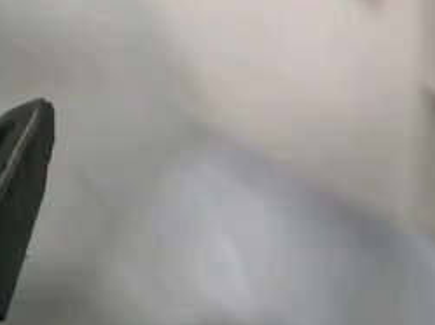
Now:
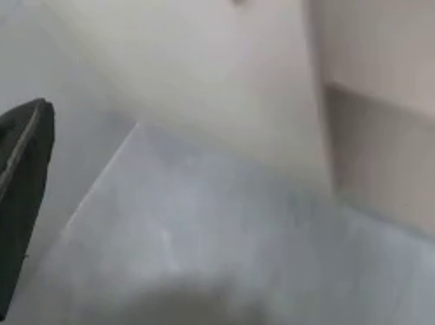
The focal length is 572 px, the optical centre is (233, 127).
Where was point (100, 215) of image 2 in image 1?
[165, 226]
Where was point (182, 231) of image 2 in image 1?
[248, 251]
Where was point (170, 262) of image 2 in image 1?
[232, 282]
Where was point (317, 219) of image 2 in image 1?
[394, 253]
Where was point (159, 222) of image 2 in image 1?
[225, 239]
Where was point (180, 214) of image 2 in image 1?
[248, 232]
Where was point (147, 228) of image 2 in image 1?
[212, 244]
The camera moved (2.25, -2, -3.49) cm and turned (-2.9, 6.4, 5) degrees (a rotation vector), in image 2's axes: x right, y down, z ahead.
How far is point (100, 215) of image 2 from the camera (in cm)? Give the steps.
In image 1: (165, 226)
Lens distortion: small
Without the rotation = (165, 226) rotated by (2.9, -6.4, -5) degrees = (108, 206)
Shift in y = 206 - 215 = -9 px, too small to triangulate
Depth ~ 103.3 cm
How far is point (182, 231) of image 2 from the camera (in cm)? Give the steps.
In image 1: (248, 251)
Lens distortion: small
Without the rotation = (248, 251) rotated by (2.9, -6.4, -5) degrees = (194, 222)
Shift in x = 194 - 182 = 12 px
Pixels from centre = 194 - 233 = -39 px
Depth = (focal length * move right - pixels from centre * move ahead) / shift = (572 * 2.25 - (-39) * (-3.49)) / 12 = (1287 - 136.11) / 12 = 1150.89 / 12 = 95.9 cm
